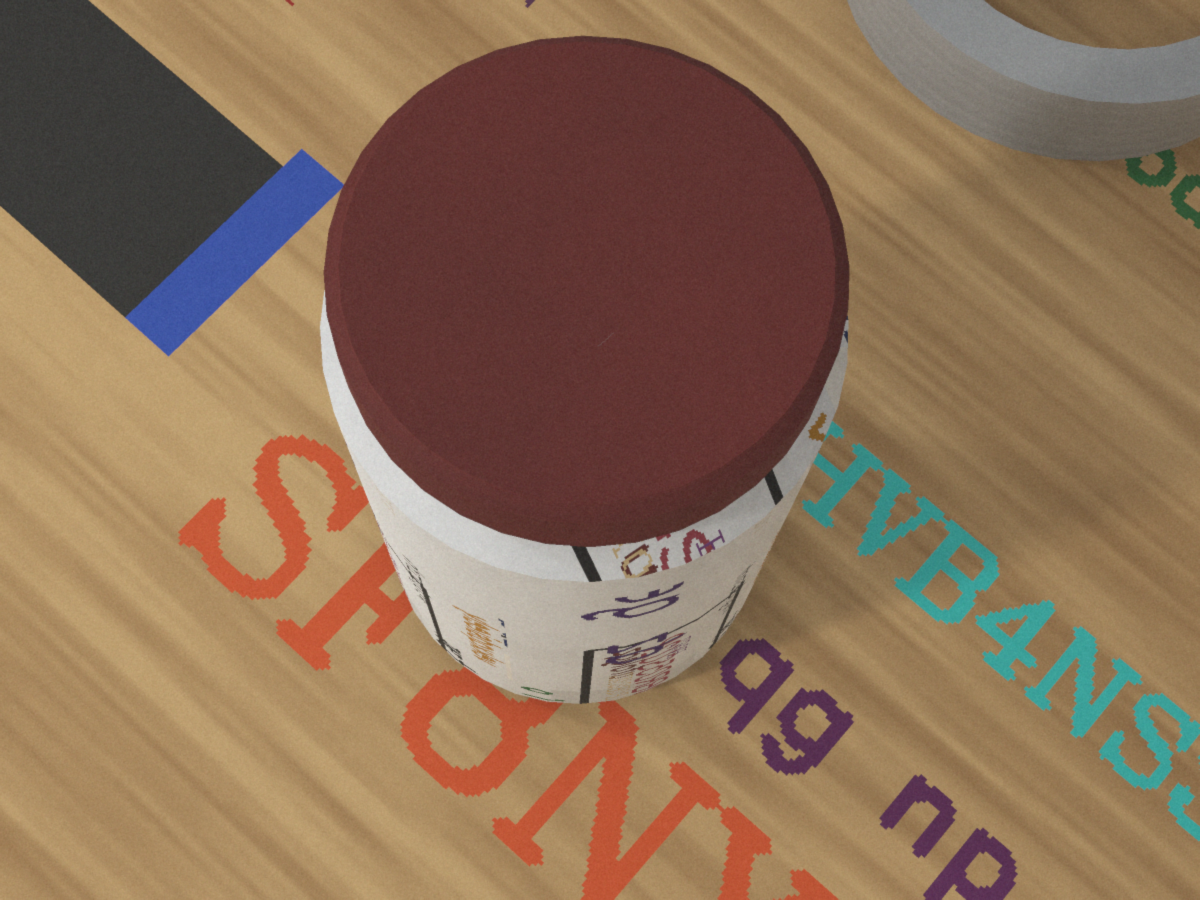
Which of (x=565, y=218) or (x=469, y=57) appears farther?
(x=469, y=57)

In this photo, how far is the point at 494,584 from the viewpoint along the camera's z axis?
0.745 feet

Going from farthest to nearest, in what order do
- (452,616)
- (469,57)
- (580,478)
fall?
(469,57)
(452,616)
(580,478)

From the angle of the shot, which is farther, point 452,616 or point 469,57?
point 469,57

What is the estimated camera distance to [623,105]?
213 millimetres

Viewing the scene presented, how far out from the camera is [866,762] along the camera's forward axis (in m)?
0.315

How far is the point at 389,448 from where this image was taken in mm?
207

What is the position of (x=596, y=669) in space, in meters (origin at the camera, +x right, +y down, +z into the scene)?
(-0.001, 0.035, 0.278)

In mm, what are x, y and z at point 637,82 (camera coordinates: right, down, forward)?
(5, -45, 214)

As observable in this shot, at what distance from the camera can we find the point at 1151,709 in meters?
0.319

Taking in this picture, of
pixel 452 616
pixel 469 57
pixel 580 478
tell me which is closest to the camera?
pixel 580 478

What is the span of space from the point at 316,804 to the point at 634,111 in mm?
152

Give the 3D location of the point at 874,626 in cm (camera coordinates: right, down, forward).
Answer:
(5.0, 3.2, 32.2)

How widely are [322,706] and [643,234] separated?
0.140 m

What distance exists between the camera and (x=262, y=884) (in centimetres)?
30.6

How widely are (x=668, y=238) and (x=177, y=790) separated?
157 millimetres

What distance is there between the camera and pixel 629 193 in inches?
8.27

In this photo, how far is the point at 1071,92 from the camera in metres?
0.328

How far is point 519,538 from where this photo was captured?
214 millimetres

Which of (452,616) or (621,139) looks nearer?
(621,139)

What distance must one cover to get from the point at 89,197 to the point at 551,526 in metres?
0.179

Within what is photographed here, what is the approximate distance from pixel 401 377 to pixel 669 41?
175mm

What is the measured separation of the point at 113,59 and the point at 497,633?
6.39 inches
